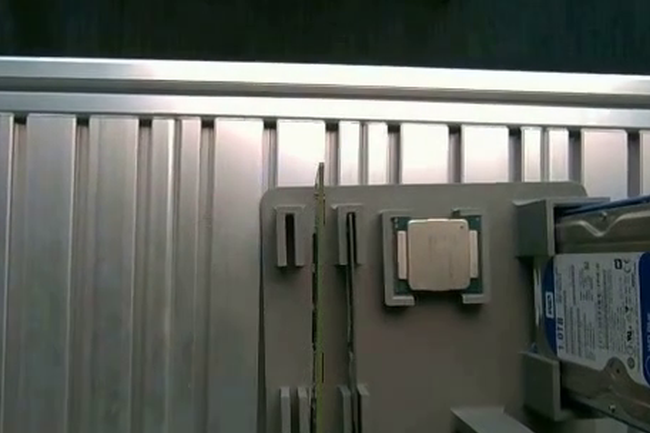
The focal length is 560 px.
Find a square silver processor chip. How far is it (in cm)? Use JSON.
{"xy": [441, 254], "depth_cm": 33.9}
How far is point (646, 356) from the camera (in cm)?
24.3
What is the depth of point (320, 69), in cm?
36.4
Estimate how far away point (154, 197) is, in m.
0.357
